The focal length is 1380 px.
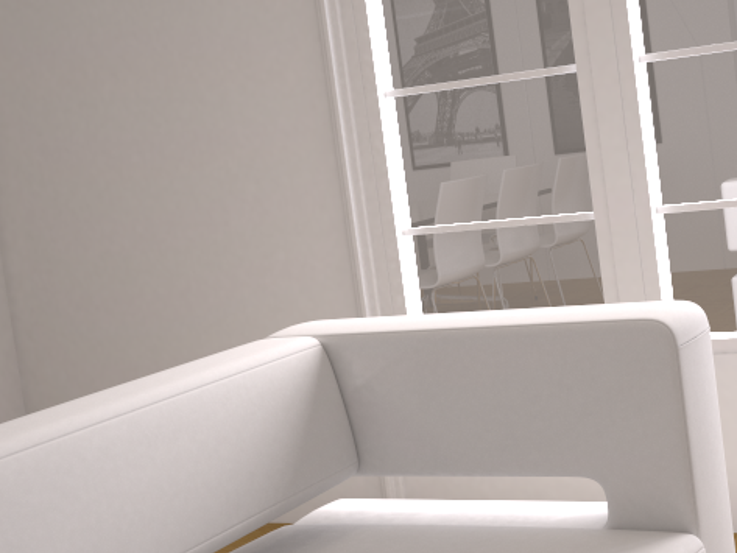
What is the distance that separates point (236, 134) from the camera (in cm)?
432

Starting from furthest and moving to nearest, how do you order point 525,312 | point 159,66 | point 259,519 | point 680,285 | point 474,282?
1. point 159,66
2. point 474,282
3. point 680,285
4. point 525,312
5. point 259,519

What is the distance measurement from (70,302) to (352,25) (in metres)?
1.46

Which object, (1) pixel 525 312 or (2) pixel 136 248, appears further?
(2) pixel 136 248

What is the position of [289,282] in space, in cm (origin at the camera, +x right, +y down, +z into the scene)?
(-24, 2, 431)

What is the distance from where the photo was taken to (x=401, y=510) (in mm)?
2554

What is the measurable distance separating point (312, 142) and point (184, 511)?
2252 millimetres

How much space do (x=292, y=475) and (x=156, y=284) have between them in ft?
7.80

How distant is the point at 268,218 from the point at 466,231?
0.66m

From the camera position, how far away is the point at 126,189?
4581mm

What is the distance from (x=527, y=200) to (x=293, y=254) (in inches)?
31.2

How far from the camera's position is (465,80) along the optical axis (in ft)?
12.9

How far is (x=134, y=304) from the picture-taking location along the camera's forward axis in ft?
15.2

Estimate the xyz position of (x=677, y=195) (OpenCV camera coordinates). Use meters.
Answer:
(0.83, -0.22, 3.66)

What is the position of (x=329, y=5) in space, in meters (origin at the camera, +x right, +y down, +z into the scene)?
(-0.11, -0.80, 4.05)

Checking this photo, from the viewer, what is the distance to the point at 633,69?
3.62 m

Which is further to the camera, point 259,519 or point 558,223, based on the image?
point 558,223

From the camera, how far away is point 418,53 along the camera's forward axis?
158 inches

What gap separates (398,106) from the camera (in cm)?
407

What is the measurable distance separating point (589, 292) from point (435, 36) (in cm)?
86

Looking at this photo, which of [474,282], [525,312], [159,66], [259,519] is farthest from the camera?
[159,66]

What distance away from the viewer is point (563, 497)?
3934 millimetres

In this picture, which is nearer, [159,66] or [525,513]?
[525,513]
